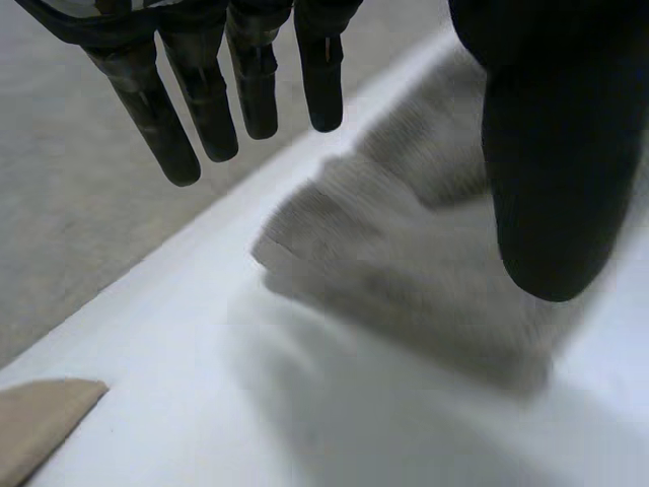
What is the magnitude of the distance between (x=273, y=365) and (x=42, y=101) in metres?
0.520

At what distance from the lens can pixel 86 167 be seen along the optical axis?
55.4 cm

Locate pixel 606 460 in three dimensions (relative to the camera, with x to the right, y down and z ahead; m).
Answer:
(0.086, 0.066, 0.121)

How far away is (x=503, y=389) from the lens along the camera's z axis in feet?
0.495

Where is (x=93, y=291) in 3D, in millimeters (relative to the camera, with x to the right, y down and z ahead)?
(-340, 66, 581)

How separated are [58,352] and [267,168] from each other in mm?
380

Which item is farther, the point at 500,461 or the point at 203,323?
the point at 203,323

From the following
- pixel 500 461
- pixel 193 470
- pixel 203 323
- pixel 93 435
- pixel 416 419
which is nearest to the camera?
pixel 500 461

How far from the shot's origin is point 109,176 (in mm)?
569

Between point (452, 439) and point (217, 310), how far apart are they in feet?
0.700

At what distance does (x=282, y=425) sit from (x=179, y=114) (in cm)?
55.0

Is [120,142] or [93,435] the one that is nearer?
[93,435]

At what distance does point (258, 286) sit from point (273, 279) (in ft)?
0.046

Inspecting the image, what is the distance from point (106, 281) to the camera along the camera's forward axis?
58.8 centimetres

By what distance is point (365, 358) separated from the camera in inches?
7.59

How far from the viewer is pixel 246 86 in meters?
0.158

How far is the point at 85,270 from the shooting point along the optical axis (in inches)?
22.51

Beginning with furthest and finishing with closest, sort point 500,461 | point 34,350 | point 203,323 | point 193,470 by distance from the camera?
point 34,350 > point 203,323 > point 193,470 > point 500,461

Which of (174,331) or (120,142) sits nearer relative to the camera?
(174,331)

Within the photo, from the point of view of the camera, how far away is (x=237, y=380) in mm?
226

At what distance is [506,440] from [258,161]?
611 mm

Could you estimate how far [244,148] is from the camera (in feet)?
2.182

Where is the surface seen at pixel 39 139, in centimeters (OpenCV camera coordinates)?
(-37.9, -14.2, 52.2)
